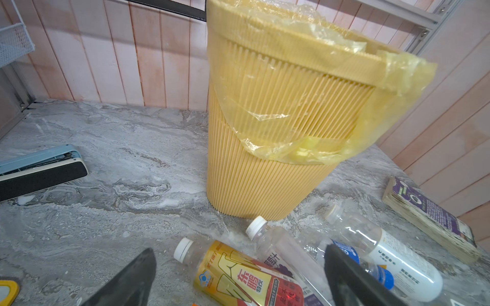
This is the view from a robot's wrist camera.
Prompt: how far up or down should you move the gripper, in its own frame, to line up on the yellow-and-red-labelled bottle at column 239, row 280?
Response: 5.6 inches down

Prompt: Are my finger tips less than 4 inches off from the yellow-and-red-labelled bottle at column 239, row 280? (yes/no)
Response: No

